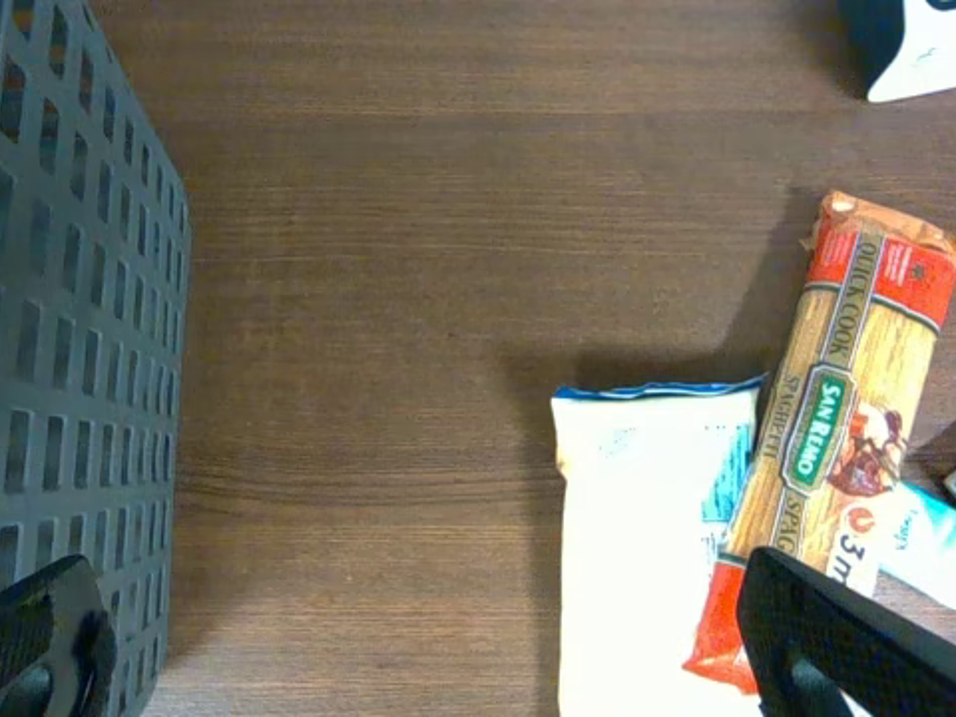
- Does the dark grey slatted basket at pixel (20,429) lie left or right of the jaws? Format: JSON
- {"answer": "left"}
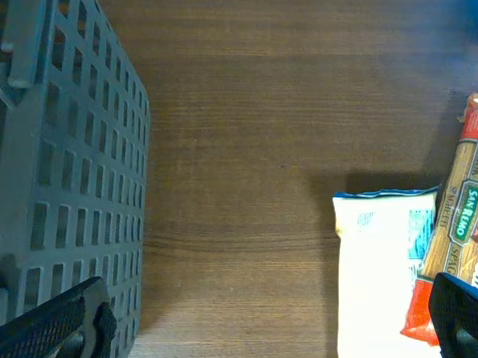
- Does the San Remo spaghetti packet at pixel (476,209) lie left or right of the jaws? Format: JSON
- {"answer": "right"}
